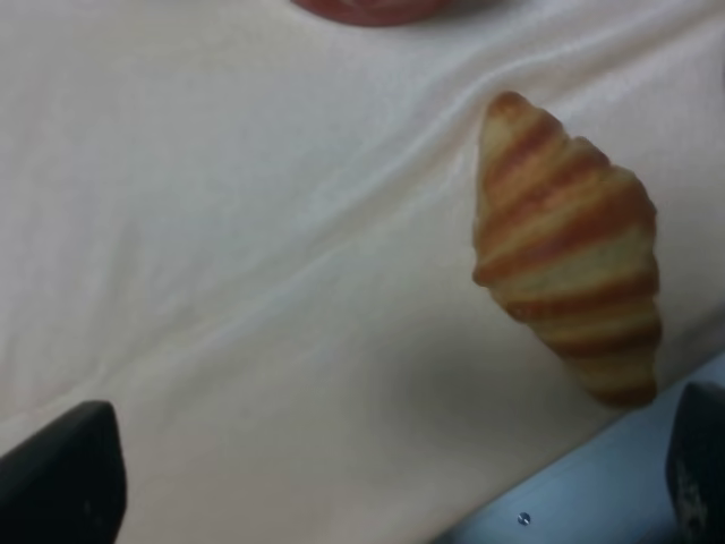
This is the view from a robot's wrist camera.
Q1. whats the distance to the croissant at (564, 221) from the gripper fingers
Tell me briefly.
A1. Estimated at 19.2 cm.

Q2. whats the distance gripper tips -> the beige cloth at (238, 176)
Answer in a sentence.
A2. I'd put it at 22.0 cm.

